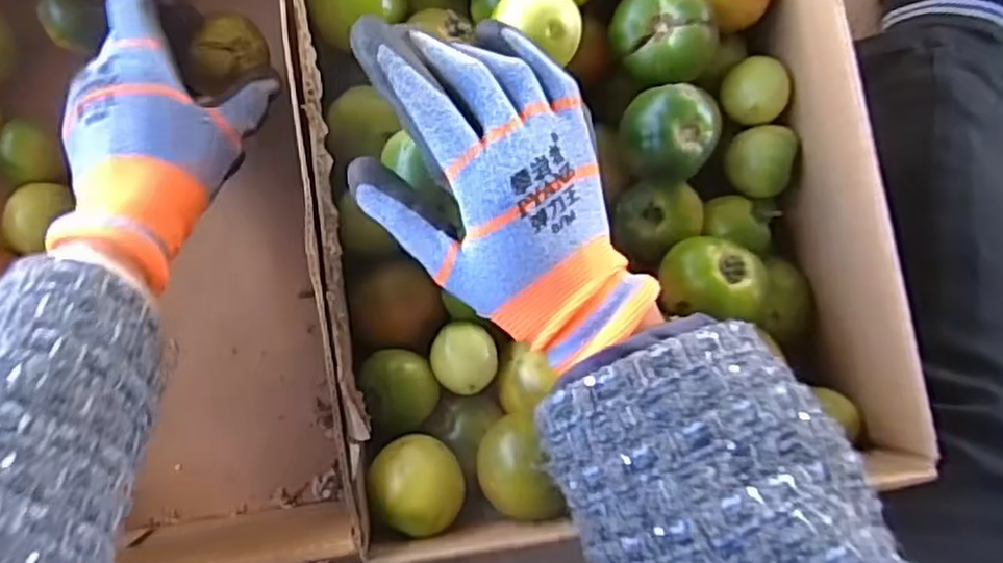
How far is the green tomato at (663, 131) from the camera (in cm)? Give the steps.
Edges: (617, 130), (723, 130)
True size ~ 5.4 cm
Size in pixels = 723 - 617 = 106 px
Focal length ~ 780 px
Depth = focal length * true size / size in pixels = 780 * 5.4 / 106 = 39.7 cm
